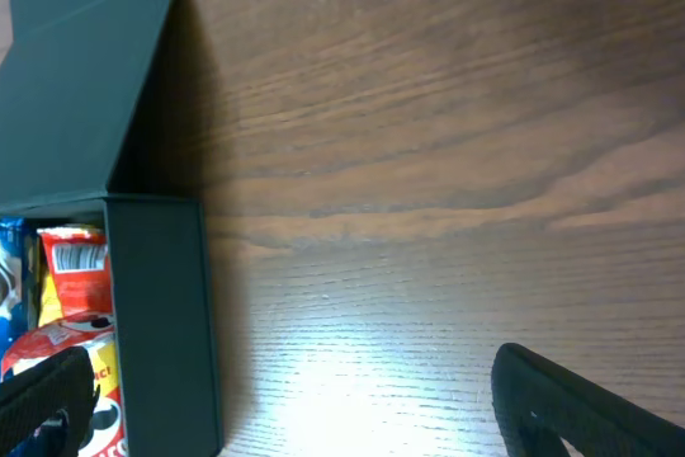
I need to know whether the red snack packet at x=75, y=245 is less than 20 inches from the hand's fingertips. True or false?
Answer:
True
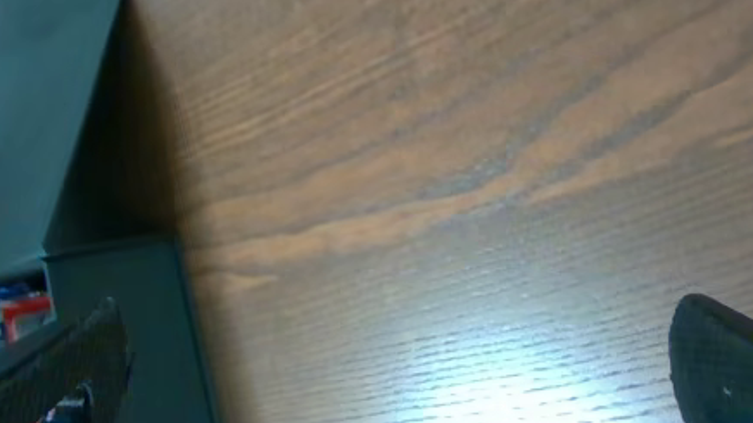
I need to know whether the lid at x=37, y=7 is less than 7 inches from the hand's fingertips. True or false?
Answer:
False
